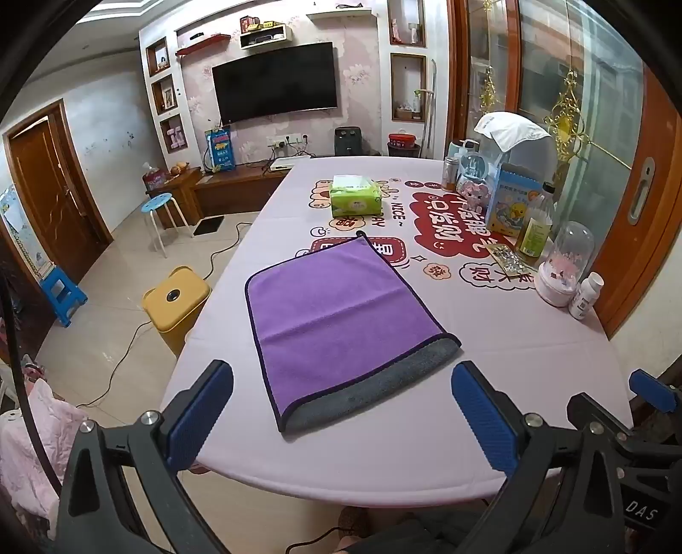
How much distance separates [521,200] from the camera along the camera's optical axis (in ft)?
1.693

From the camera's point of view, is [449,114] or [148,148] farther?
[148,148]

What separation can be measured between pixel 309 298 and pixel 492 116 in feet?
2.855

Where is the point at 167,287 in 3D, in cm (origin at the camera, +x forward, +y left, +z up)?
(98.6, 76.3, 0.5)

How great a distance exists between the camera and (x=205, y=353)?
16.06 inches

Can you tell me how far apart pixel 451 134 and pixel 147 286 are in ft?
8.341

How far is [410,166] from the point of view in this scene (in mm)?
956

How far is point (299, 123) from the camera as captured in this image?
6.603 ft

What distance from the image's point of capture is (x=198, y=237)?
2.106 m

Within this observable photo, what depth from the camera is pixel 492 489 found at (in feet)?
0.736

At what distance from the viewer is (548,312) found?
0.416m

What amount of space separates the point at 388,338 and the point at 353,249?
23.8 cm

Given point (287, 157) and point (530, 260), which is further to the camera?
point (287, 157)

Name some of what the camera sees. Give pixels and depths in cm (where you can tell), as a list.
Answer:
- pink tablecloth (490, 362): 36.2 cm
- white pill bottle (586, 296)
- purple towel (337, 315): 44.8 cm
- green tissue pack (356, 198): 64.5 cm
- glass dome (563, 264)
- yellow stool (175, 303): 92.1 cm

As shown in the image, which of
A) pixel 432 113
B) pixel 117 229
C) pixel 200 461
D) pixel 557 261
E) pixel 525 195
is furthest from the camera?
pixel 117 229

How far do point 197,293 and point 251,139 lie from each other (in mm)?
1895

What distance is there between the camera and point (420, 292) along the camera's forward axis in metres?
0.481

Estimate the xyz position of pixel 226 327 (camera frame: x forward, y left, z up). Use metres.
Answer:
(0.449, 0.209, -0.070)
